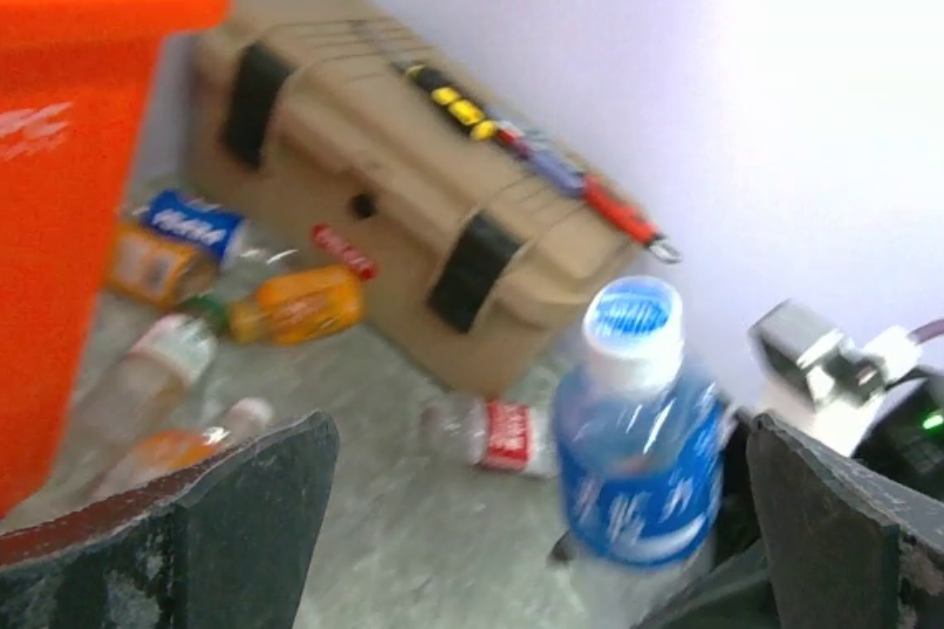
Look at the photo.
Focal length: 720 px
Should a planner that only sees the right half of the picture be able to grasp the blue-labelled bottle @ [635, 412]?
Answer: yes
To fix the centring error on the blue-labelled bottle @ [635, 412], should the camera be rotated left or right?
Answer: right
